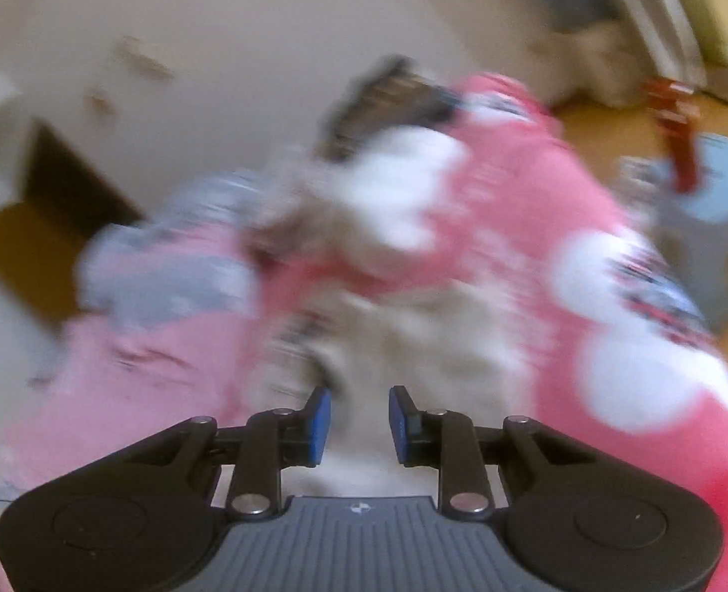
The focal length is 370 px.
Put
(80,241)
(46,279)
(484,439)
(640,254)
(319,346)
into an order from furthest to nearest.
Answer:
(80,241)
(46,279)
(319,346)
(640,254)
(484,439)

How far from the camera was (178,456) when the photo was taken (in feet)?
0.220

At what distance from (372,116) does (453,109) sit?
16.8cm

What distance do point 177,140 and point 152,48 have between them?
53.0 cm

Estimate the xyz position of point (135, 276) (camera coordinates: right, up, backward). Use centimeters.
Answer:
(-51.3, 4.8, -72.6)

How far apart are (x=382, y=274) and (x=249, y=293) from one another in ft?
1.268

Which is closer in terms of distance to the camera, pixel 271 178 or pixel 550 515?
pixel 550 515

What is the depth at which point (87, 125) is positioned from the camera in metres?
1.544

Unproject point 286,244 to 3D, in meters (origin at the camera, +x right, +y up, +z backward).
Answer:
(-0.172, 0.115, -0.818)

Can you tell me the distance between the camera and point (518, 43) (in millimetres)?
1212

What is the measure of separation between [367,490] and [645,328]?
0.250 meters

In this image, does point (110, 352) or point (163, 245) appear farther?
point (163, 245)

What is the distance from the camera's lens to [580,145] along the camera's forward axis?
1.178m

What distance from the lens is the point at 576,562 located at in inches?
1.48

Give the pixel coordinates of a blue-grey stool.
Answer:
(719, 213)

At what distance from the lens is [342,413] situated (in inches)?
14.33

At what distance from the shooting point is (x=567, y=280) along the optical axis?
0.284m

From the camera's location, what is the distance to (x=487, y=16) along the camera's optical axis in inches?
45.38
